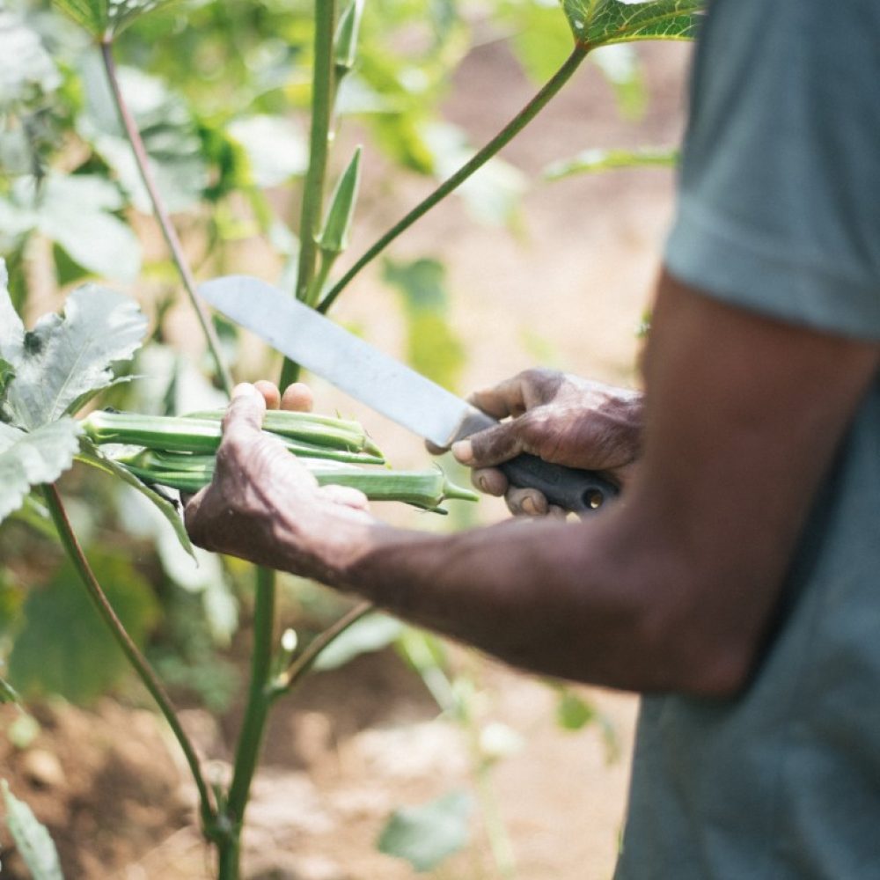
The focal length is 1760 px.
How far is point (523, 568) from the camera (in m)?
0.823
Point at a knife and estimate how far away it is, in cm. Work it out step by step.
Location: (389, 385)
Edge pixels: (206, 282), (600, 504)
Apparent size = √((600 − 206)² + (504 − 282)²) = 452 px
Physical size ≈ 28.0 cm
Depth = focal length × physical size ÷ apparent size = 1760 × 28.0 ÷ 452 = 109.0 cm
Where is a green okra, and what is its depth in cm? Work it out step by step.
Location: (322, 472)
Edge pixels: (121, 461), (475, 493)
Apparent size = √((475 − 121)² + (493 − 461)²) = 355 px
Physical size ≈ 21.1 cm
Depth = focal length × physical size ÷ apparent size = 1760 × 21.1 ÷ 355 = 104.6 cm
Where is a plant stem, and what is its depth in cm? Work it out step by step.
Location: (164, 213)
Edge pixels: (100, 41), (230, 392)
Apparent size = √((230 − 100)² + (392 − 41)²) = 374 px
Physical size ≈ 23.9 cm
Depth = focal length × physical size ÷ apparent size = 1760 × 23.9 ÷ 374 = 112.5 cm
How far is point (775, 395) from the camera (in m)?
0.761
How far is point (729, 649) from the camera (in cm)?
82.6
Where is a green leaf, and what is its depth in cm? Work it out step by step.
Location: (79, 631)
Edge pixels: (21, 693), (135, 571)
Apparent size = √((135 − 21)² + (693 − 571)²) = 167 px
Physical size ≈ 14.9 cm
Depth = focal length × physical size ÷ apparent size = 1760 × 14.9 ÷ 167 = 157.0 cm
